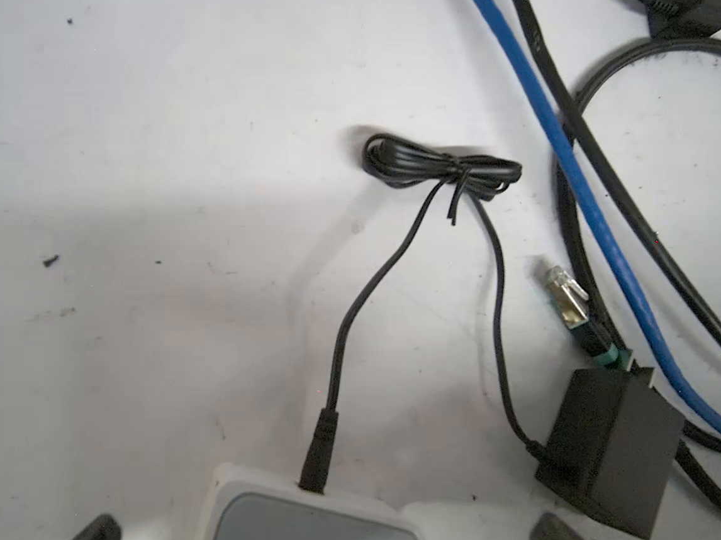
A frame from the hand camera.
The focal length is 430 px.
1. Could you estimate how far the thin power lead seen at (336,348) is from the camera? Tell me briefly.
Approximately 0.153 meters.
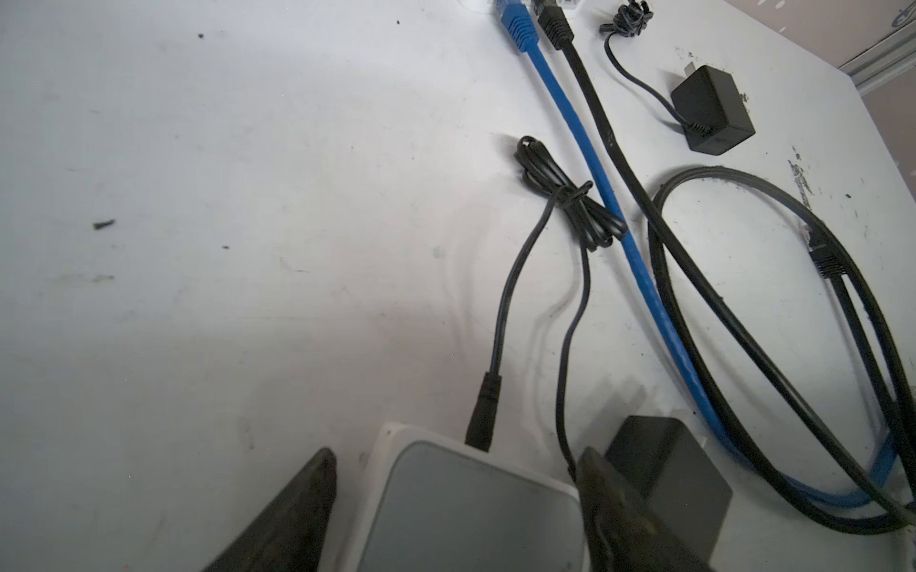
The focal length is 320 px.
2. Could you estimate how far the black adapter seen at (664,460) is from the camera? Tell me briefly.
Approximately 0.117 meters.
